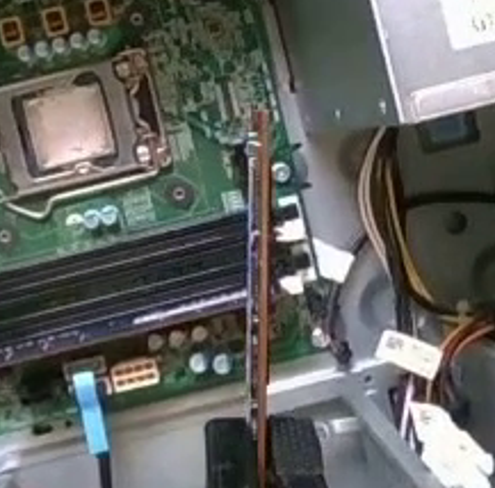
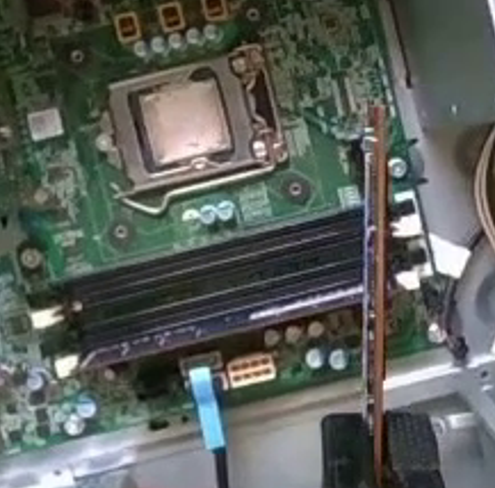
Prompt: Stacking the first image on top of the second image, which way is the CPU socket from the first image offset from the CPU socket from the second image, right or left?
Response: left

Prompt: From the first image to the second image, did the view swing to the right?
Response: no

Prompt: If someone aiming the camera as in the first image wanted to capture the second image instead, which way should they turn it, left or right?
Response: left

